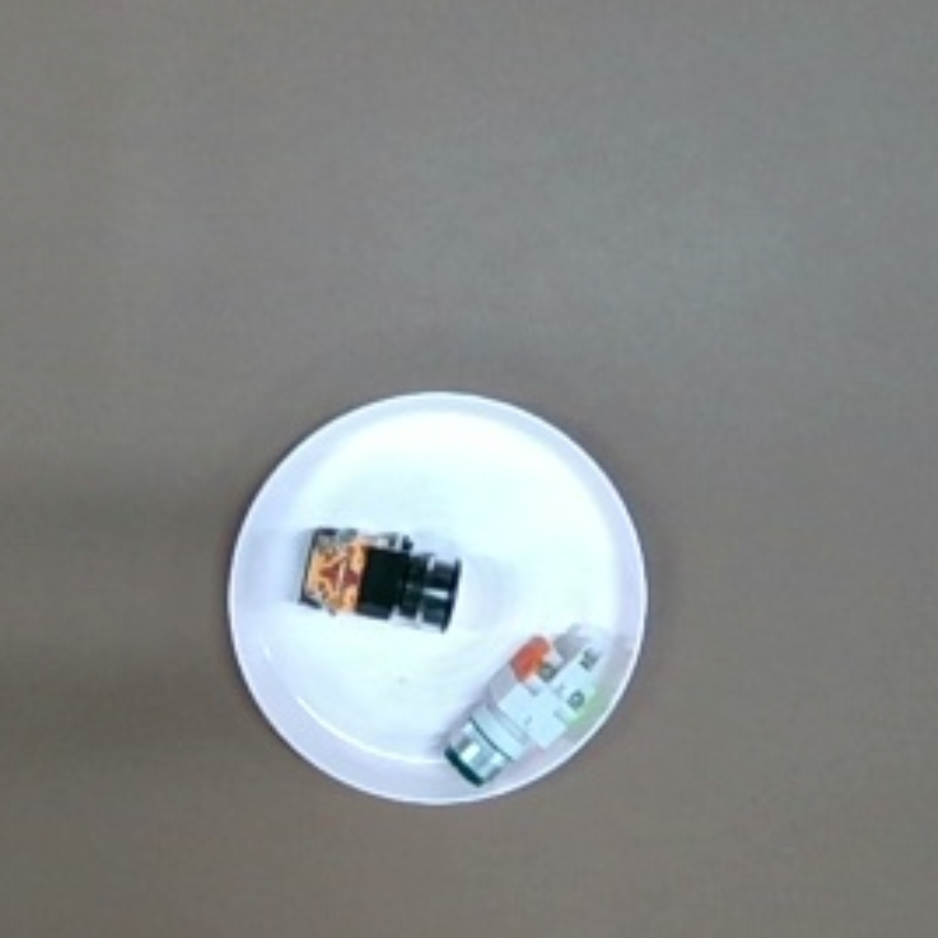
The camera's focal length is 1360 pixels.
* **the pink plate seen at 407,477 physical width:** 0.19 m.
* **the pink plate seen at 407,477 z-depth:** 0.61 m.
